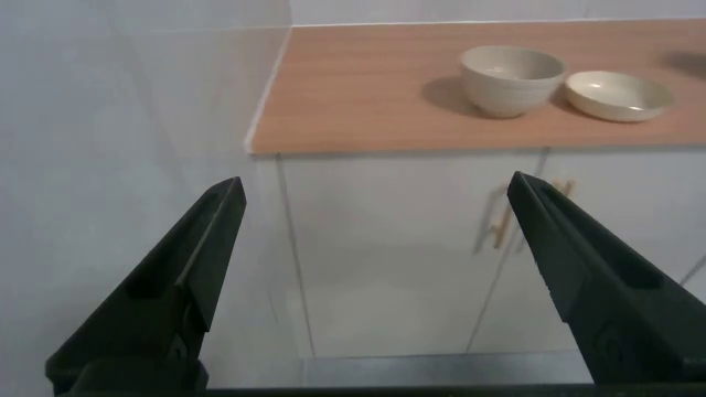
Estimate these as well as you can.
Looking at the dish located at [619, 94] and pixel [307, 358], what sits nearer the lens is the dish located at [619, 94].
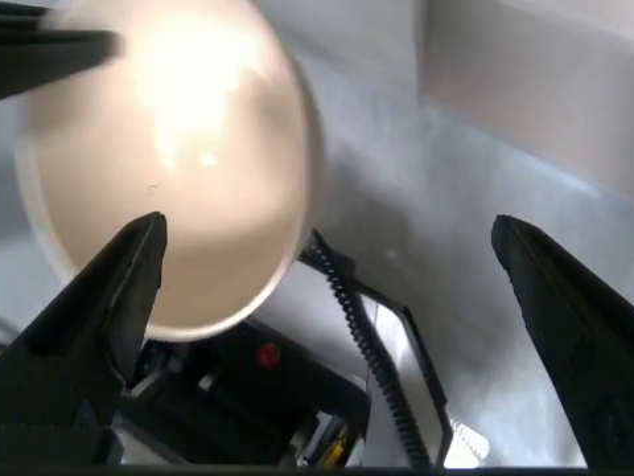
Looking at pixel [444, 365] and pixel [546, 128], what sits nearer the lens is pixel [546, 128].
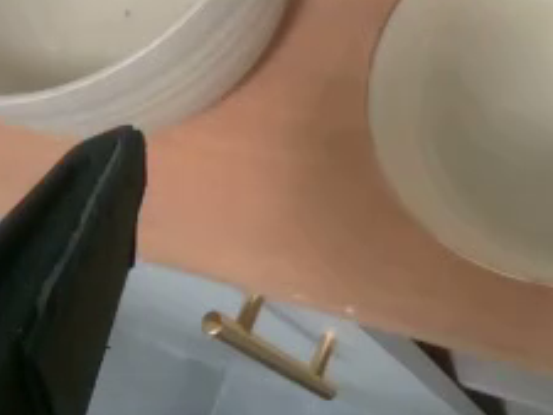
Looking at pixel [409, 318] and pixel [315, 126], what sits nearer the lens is pixel [409, 318].
